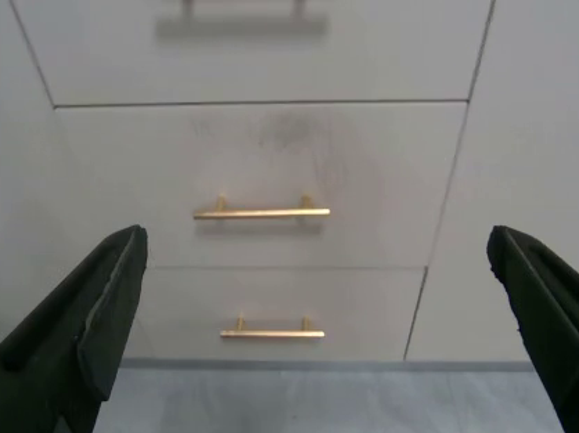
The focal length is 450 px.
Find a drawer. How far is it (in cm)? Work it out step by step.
Pixel: (128, 53)
Edges: (35, 52), (477, 52)
Apparent span = 477 - 35 = 442 px
Actual span ≈ 41.5 cm
Depth = focal length * actual span / apparent span = 450 * 41.5 / 442 = 42.3 cm
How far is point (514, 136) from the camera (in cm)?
48.4
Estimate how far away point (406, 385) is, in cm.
78.1
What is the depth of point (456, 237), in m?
0.586
